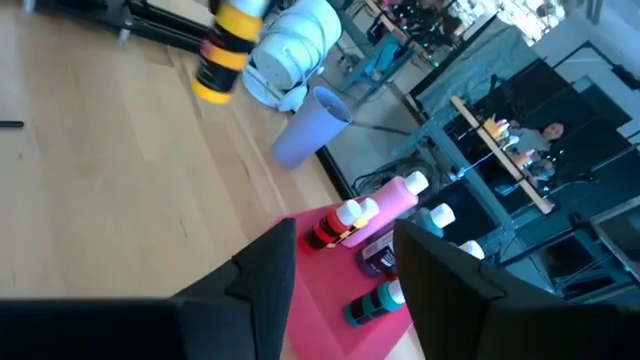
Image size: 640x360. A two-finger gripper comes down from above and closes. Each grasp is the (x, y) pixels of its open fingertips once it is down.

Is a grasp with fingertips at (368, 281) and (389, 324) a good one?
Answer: Yes

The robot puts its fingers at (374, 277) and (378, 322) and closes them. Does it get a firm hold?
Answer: Yes

